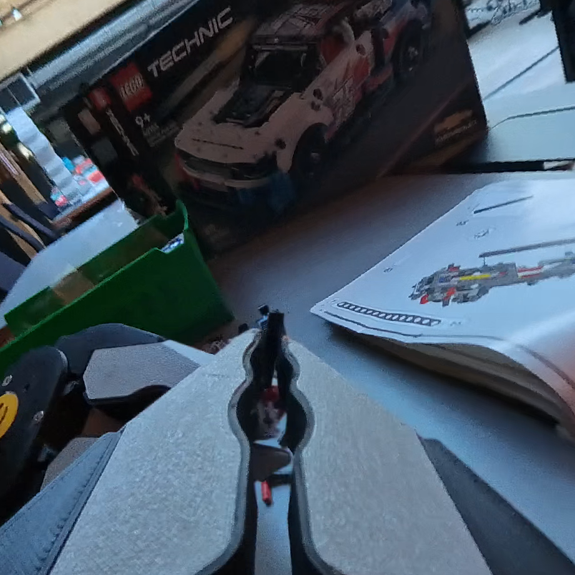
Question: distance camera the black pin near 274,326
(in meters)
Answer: 0.139 m.

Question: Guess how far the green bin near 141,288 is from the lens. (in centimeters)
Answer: 48.4 cm.

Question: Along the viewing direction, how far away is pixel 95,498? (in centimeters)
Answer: 7.5 cm.

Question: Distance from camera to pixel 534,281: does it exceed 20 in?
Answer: No.

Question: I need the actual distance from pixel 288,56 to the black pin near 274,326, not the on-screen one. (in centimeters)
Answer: 55.9 cm.

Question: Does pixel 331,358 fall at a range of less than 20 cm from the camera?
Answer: No.

